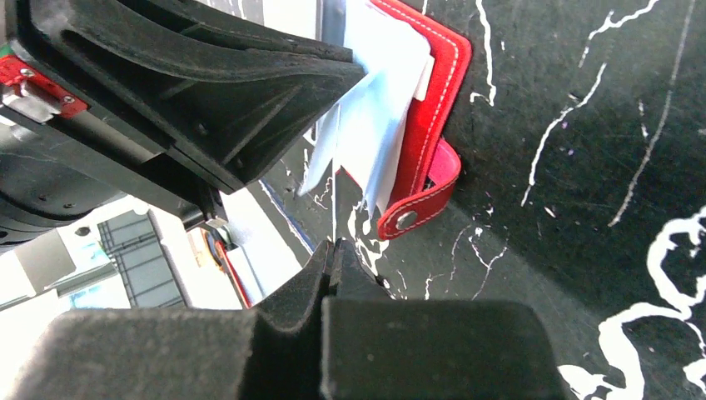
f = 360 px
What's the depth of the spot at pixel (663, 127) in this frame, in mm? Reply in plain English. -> The camera depth at the spot at pixel (663, 127) is 91mm.
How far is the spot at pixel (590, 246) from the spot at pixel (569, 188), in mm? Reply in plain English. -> As the crow flies, the spot at pixel (590, 246) to the spot at pixel (569, 188) is 21mm.
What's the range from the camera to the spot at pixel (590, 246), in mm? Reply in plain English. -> The estimated depth of the spot at pixel (590, 246) from the camera is 118mm.
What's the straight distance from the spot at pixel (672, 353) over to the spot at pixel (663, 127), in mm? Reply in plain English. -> The Euclidean distance from the spot at pixel (672, 353) to the spot at pixel (663, 127) measures 70mm.
